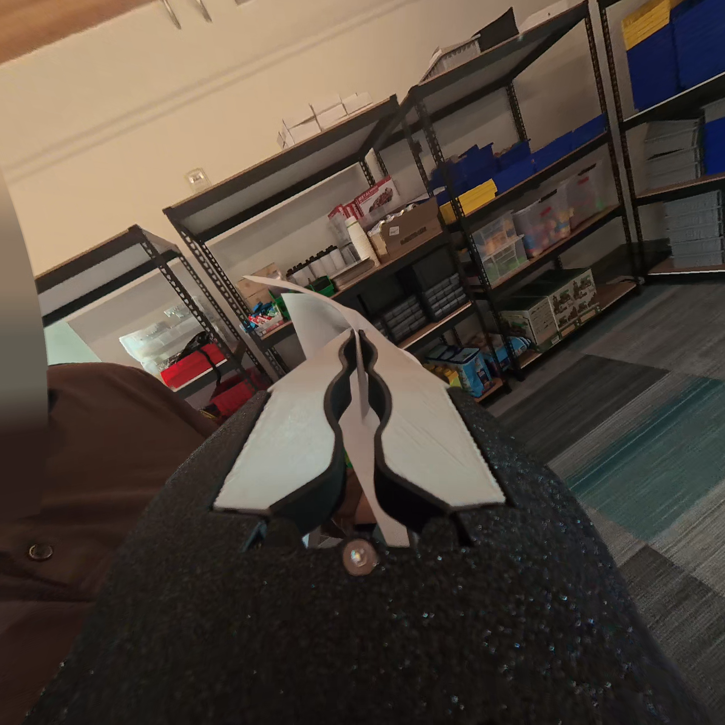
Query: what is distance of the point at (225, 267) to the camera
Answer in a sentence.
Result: The point at (225, 267) sits about 2.03 m away.
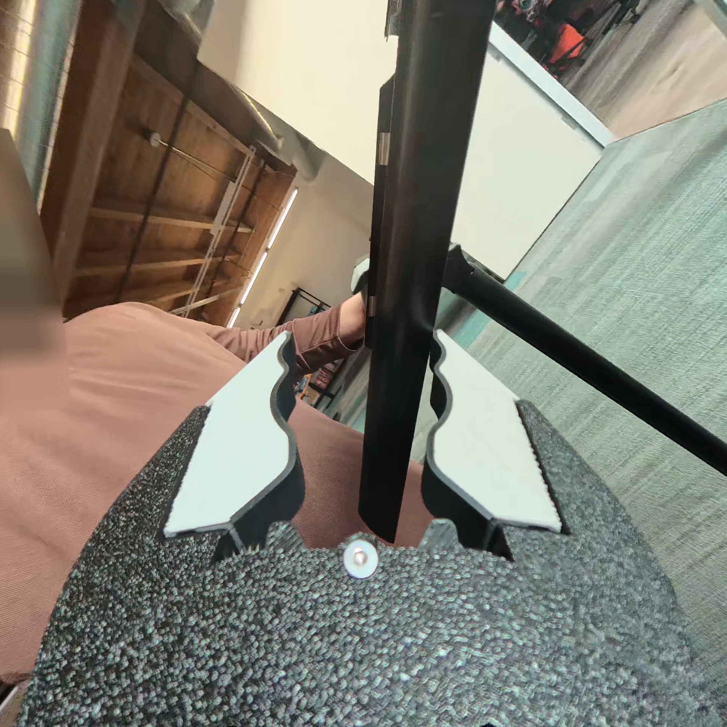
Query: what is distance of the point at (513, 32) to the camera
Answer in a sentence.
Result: The point at (513, 32) sits about 3.37 m away.
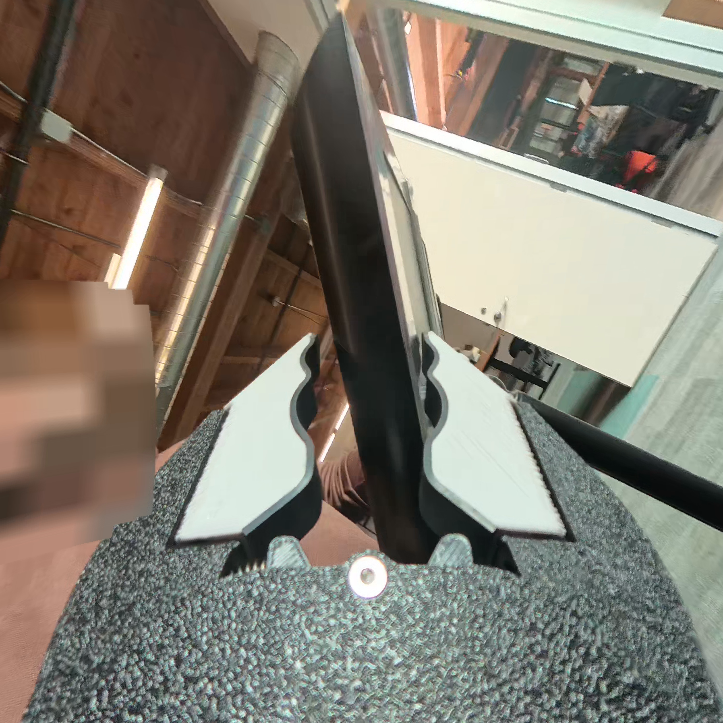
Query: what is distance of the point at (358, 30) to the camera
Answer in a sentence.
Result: The point at (358, 30) sits about 2.85 m away.
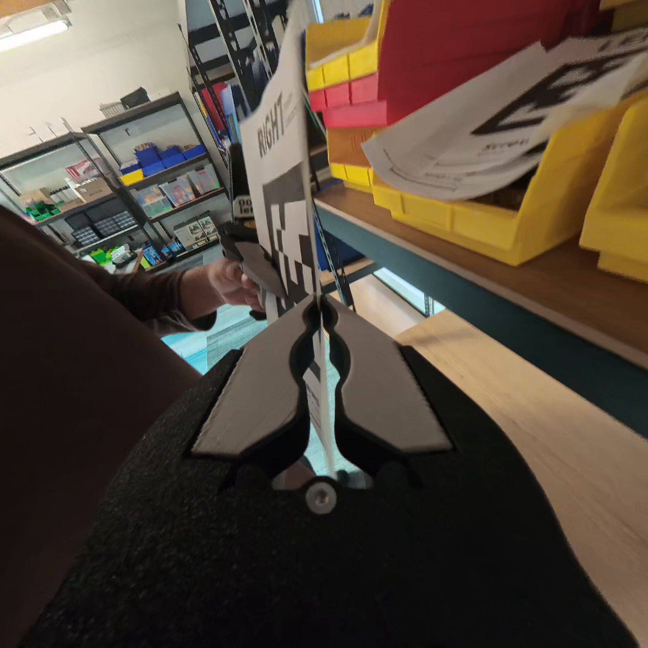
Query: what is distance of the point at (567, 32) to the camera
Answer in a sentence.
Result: The point at (567, 32) sits about 0.37 m away.
